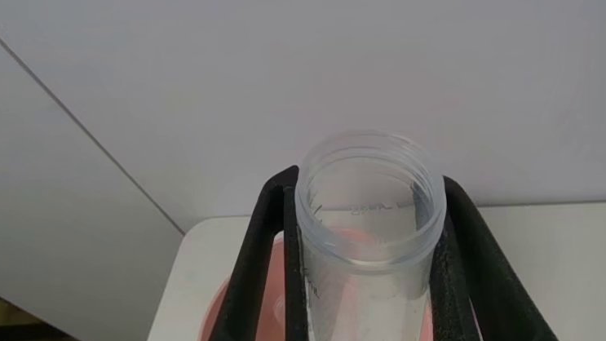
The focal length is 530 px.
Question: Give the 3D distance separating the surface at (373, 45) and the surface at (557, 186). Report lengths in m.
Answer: 0.185 meters or so.

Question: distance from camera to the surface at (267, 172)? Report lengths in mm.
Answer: The camera is 427 millimeters from the surface at (267, 172).

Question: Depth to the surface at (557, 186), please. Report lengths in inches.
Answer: The camera is 15.1 inches from the surface at (557, 186).

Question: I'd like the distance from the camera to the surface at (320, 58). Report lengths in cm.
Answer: 32.5 centimeters.

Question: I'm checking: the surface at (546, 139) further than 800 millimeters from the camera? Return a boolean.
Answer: False

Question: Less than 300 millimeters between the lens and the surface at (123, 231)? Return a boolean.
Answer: False

